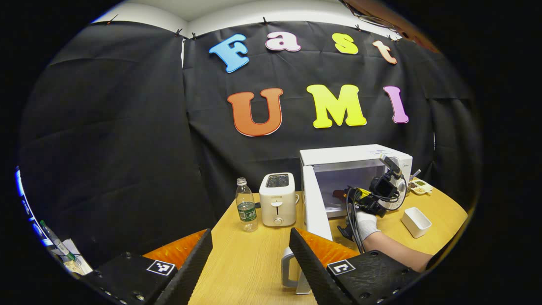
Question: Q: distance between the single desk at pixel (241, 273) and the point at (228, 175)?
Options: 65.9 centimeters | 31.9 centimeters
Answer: 65.9 centimeters

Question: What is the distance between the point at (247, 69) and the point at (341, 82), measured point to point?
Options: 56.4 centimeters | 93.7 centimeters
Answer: 56.4 centimeters

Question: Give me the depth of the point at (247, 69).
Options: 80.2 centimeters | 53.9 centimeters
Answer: 80.2 centimeters

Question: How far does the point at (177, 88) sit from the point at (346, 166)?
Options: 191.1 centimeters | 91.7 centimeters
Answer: 91.7 centimeters

